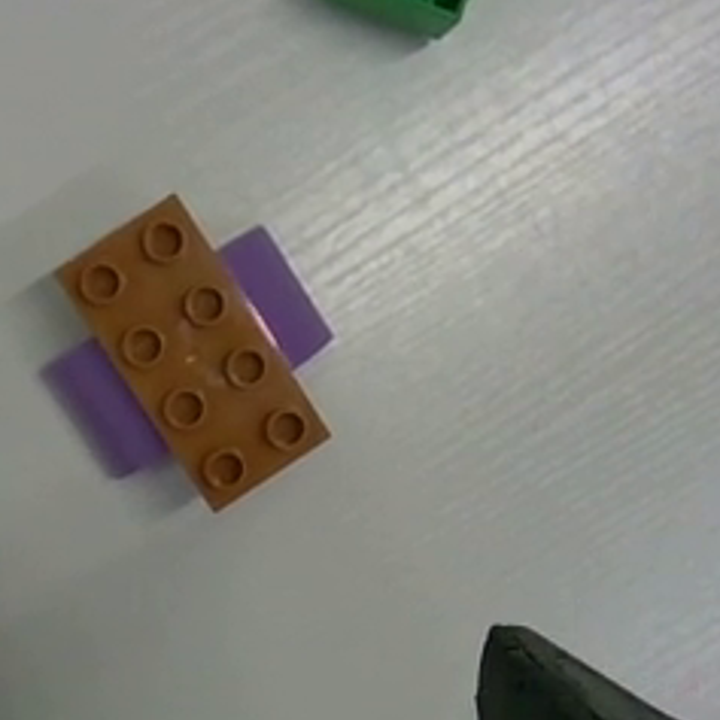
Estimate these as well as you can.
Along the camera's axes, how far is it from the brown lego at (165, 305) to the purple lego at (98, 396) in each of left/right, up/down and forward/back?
1.6 centimeters left / 1.8 centimeters down / 1.5 centimeters forward

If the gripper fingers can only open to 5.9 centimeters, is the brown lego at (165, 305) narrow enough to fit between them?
yep

